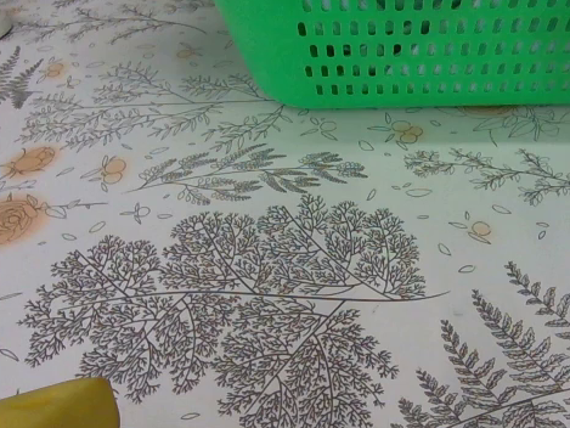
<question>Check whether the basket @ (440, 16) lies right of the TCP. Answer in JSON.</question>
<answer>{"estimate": true}</answer>
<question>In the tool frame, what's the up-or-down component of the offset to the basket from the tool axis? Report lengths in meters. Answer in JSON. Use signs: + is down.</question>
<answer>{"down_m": -0.066}</answer>
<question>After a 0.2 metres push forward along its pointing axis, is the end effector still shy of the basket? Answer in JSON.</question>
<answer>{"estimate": false}</answer>
